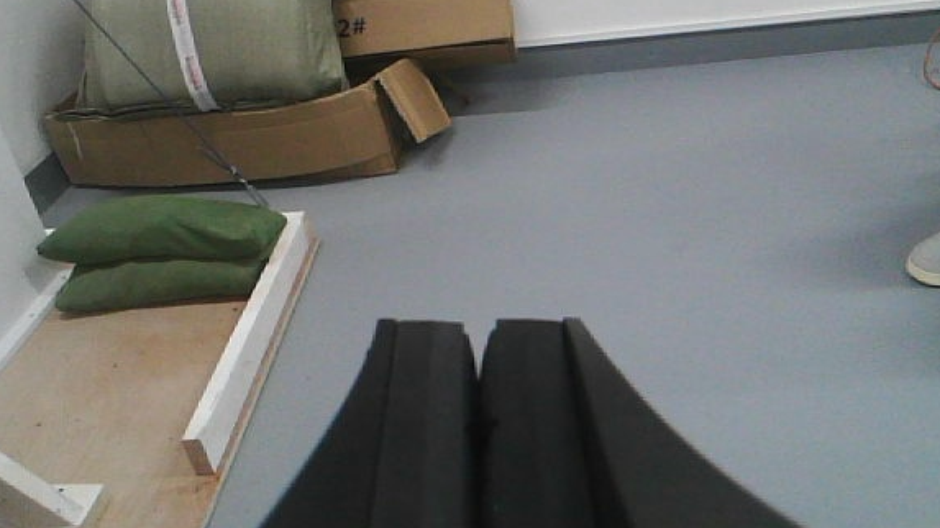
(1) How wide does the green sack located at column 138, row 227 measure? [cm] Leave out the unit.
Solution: 13
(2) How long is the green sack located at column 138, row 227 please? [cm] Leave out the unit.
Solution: 46
